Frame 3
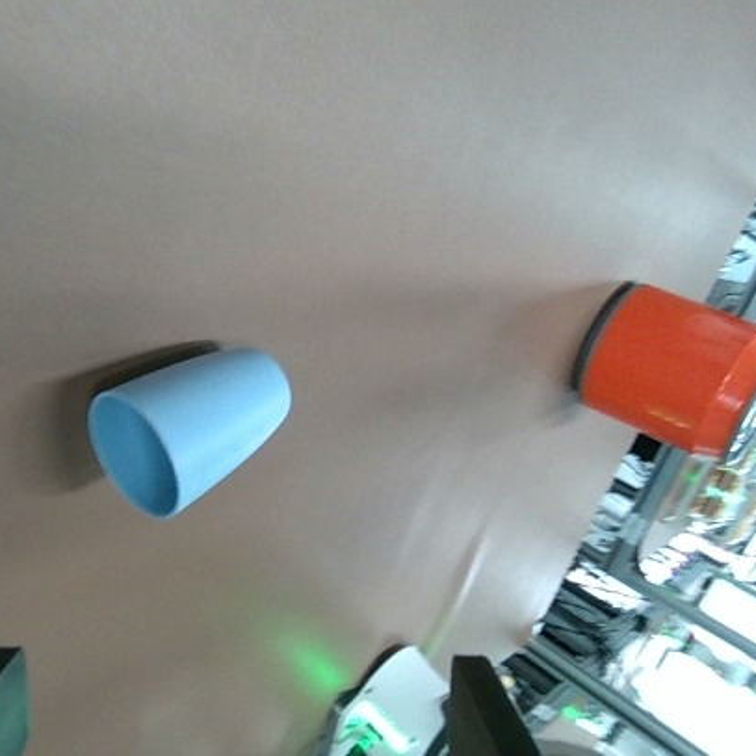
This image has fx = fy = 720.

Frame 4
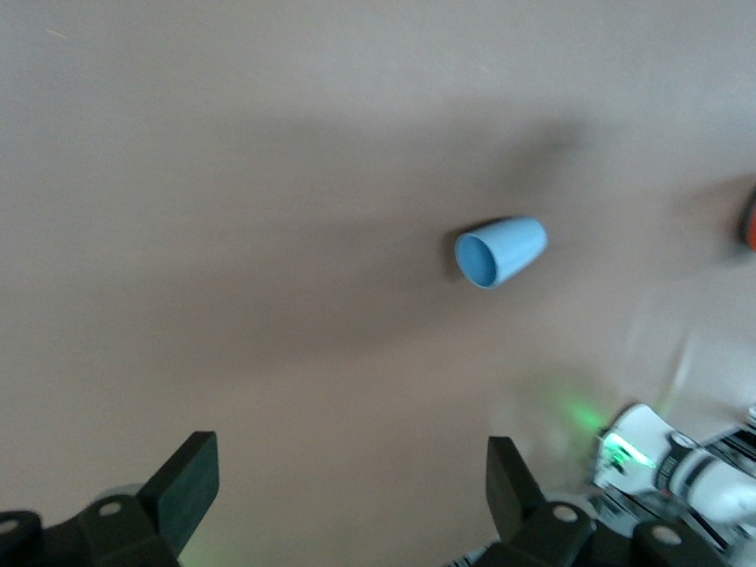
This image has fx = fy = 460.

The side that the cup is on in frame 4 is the right.
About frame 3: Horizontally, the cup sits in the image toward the left.
